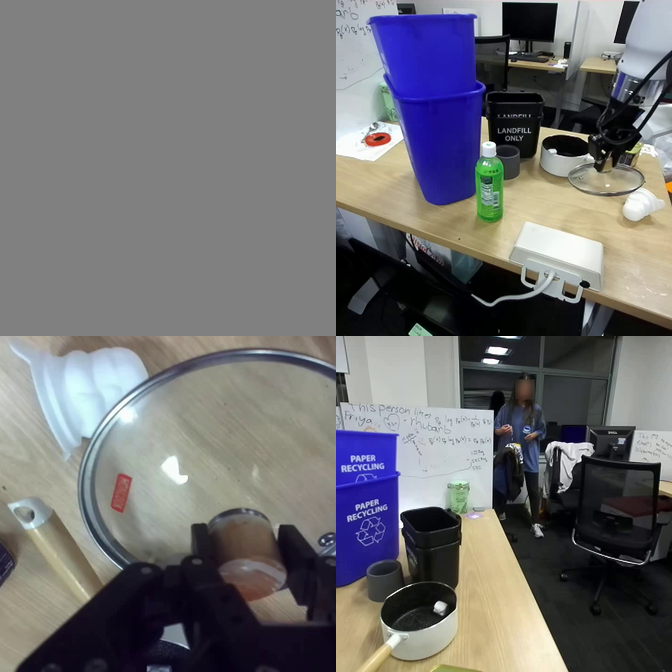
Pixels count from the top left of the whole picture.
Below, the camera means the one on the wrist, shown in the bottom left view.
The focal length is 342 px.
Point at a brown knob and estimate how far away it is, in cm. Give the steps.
Pixel: (245, 546)
Opposite edges: (233, 509), (260, 598)
Size in the image = √((260 − 233)² + (598 − 509)²) = 93 px
Physical size ≈ 4.5 cm
Depth = focal length × physical size ÷ size in the image = 342 × 4.5 ÷ 93 = 16.5 cm
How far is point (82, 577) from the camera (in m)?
0.28
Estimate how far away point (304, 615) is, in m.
0.39
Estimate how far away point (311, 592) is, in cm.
13.3
